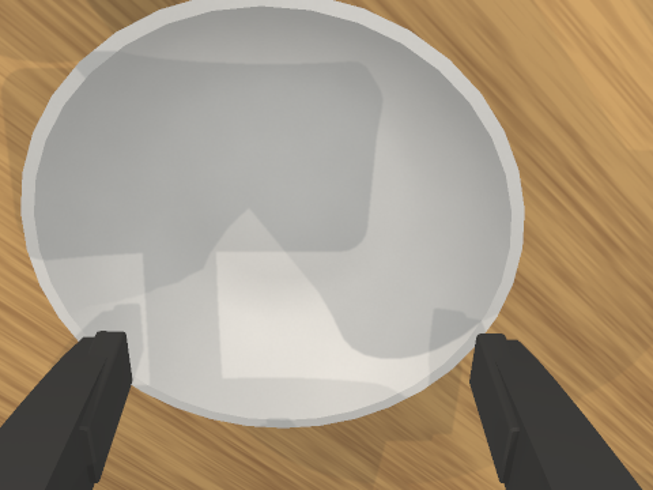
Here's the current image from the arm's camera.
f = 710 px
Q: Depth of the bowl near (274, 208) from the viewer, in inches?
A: 7.5 in.
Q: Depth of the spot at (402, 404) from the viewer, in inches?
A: 9.2 in.
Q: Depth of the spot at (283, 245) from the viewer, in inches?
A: 7.8 in.
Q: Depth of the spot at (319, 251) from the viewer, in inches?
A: 7.8 in.
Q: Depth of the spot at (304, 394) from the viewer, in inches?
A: 7.9 in.
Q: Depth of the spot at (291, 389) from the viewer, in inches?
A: 8.0 in.
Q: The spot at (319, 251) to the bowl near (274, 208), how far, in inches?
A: 0.7 in.
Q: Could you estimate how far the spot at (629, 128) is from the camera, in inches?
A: 7.2 in.
